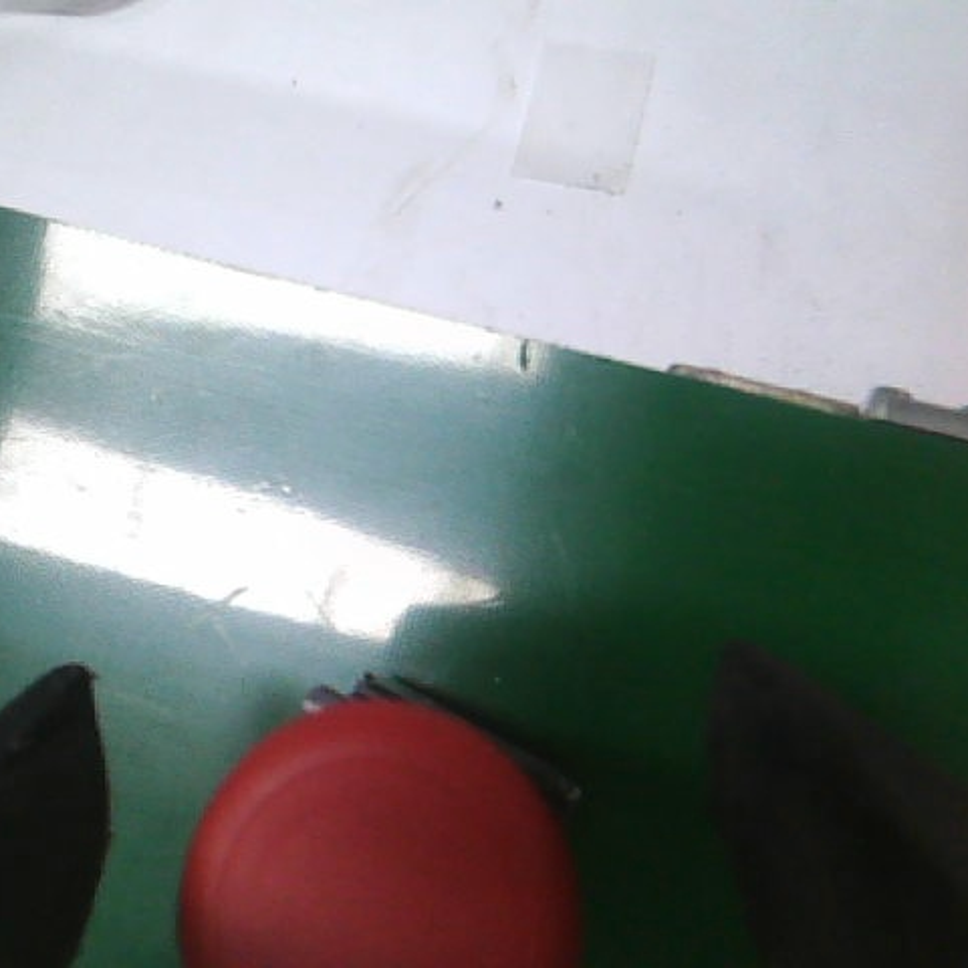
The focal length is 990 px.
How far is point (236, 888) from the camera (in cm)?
10.3
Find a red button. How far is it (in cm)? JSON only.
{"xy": [376, 837], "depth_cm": 10.3}
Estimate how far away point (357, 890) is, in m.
0.101
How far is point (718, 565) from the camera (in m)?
0.169
